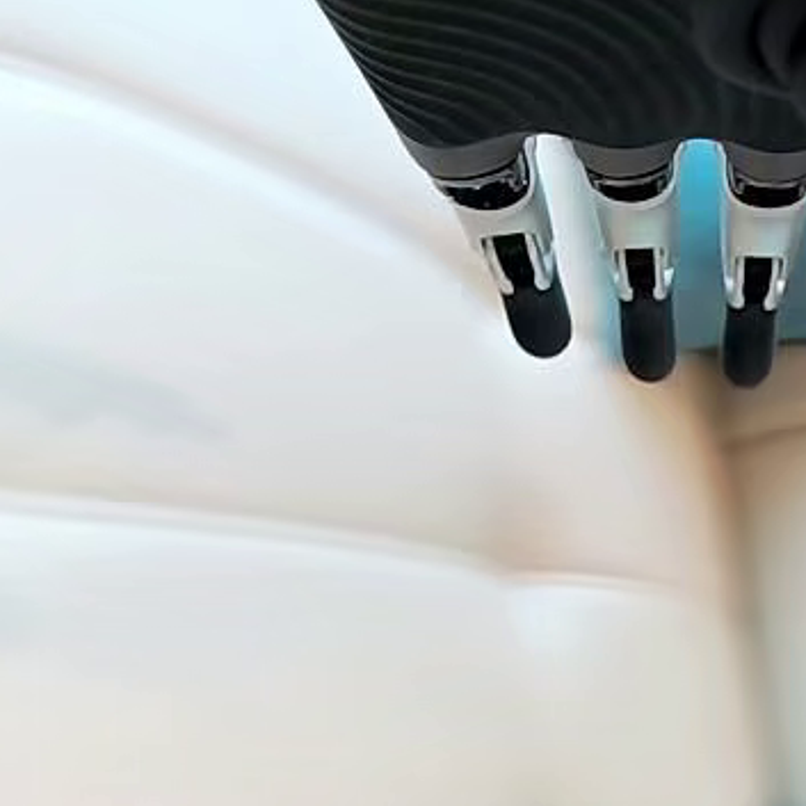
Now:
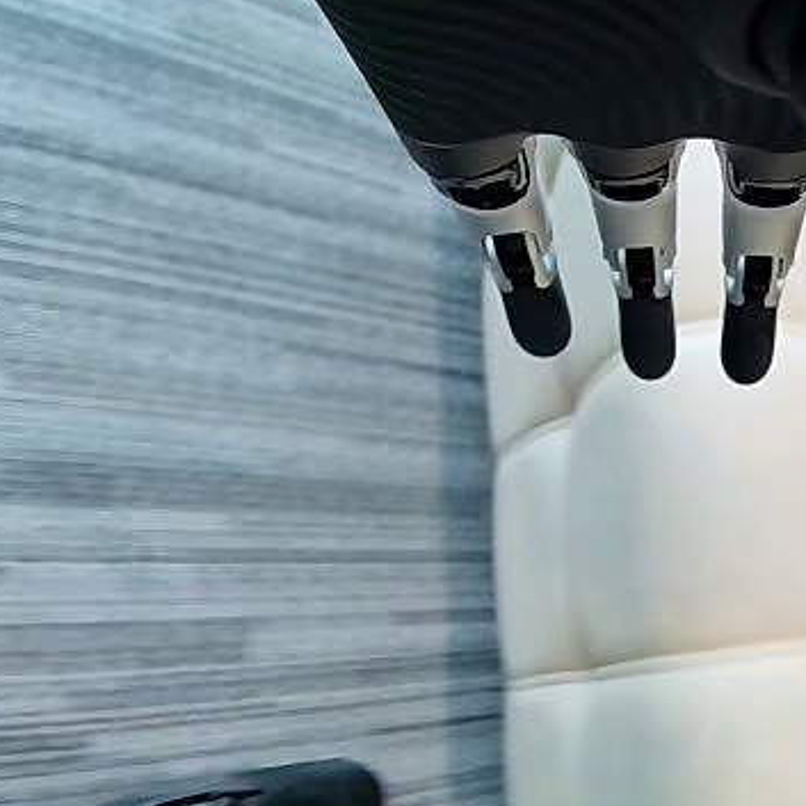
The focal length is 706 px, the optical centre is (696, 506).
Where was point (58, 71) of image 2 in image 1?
out of view
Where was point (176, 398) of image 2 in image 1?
out of view
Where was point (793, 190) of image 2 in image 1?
on the gripper
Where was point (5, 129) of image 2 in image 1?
out of view
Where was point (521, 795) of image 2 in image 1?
out of view
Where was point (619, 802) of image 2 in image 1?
out of view
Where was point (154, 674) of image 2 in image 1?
out of view
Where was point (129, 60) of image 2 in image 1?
out of view
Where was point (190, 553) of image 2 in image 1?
out of view
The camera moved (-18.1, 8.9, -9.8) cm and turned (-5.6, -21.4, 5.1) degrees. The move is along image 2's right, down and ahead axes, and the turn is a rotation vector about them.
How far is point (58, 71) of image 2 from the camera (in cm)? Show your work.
In image 1: out of view, so can't triangulate
Estimated depth ≈ 56.0 cm
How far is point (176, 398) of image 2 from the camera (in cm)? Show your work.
In image 1: out of view, so can't triangulate
Estimated depth ≈ 55.1 cm
